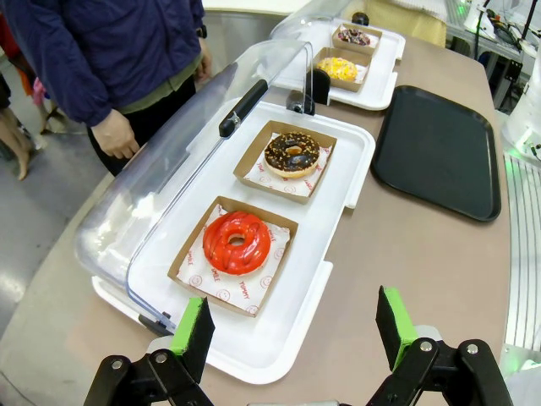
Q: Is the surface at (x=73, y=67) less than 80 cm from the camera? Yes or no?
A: yes
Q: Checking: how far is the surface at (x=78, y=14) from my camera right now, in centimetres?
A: Around 37.7 cm.
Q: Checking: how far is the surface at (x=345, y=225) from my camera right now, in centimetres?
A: The surface at (x=345, y=225) sits about 45.8 cm away.
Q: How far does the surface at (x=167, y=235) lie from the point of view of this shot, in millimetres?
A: About 448 mm.
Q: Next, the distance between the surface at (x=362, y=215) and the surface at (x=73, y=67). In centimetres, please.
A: About 55.5 cm, straight-line.
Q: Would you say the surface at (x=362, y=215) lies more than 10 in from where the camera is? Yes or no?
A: yes
